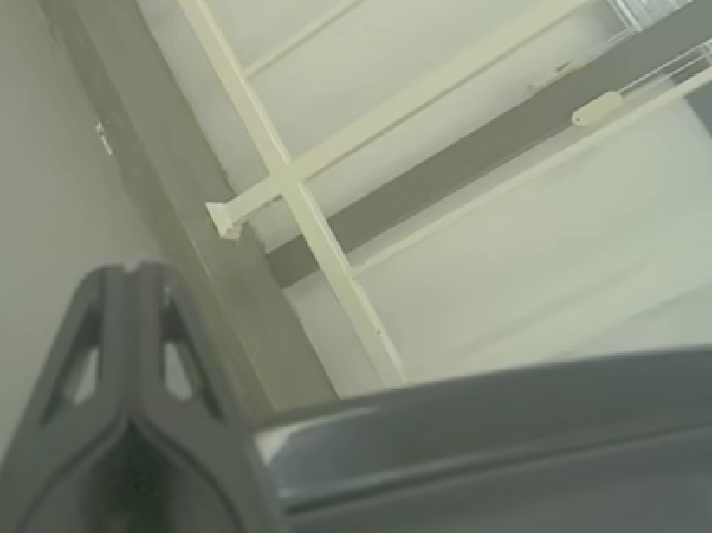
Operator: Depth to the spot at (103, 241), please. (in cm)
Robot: 127.8
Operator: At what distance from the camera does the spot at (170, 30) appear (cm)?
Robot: 156.3
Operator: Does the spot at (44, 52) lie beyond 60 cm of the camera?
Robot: yes
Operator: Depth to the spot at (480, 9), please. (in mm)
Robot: 1392
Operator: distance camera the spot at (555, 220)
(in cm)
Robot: 143.0
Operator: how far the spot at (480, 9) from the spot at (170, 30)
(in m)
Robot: 0.572
